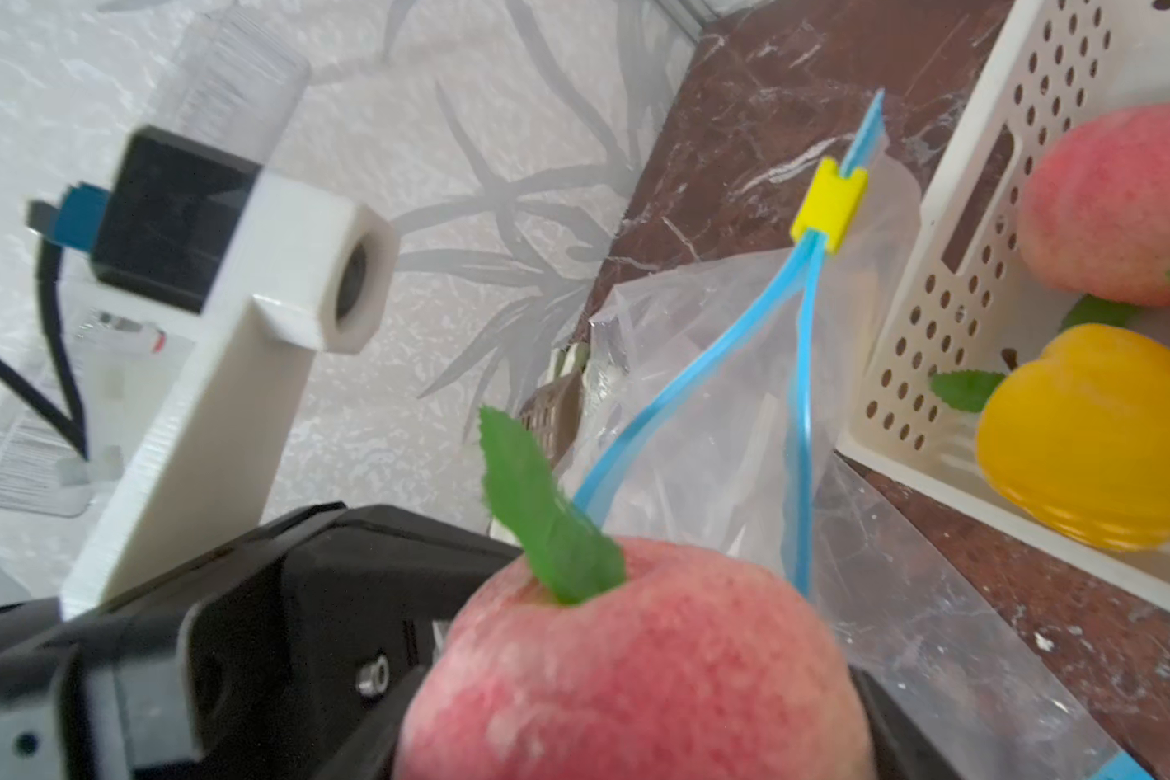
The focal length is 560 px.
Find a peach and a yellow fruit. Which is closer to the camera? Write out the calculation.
Peach: pixel (636, 727), depth ≈ 6.1 cm
Yellow fruit: pixel (1109, 435), depth ≈ 18.8 cm
Comparison: 6.1 < 18.8
Answer: peach
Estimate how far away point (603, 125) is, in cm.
65.1
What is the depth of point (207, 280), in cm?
10.7
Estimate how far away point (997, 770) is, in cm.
23.1
